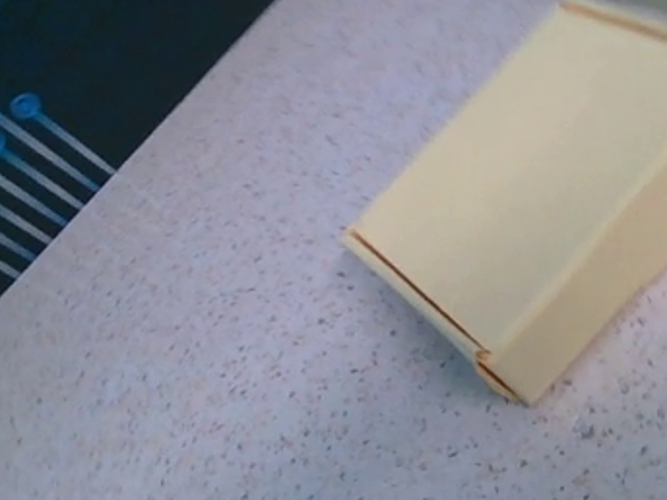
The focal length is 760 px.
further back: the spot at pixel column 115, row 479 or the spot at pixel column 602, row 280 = the spot at pixel column 115, row 479
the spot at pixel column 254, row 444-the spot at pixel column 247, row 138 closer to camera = the spot at pixel column 254, row 444
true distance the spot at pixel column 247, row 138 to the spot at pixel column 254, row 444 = 222 millimeters
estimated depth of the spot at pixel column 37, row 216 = 583 millimeters
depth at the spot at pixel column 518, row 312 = 272 millimeters
